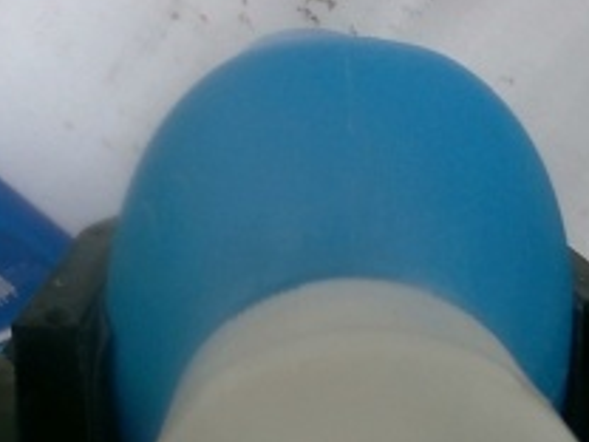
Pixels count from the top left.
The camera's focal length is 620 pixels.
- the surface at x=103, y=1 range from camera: 354 millimeters
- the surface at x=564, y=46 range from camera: 340 millimeters
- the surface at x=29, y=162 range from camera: 380 millimeters
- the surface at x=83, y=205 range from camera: 382 millimeters
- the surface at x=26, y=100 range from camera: 371 millimeters
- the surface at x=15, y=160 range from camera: 380 millimeters
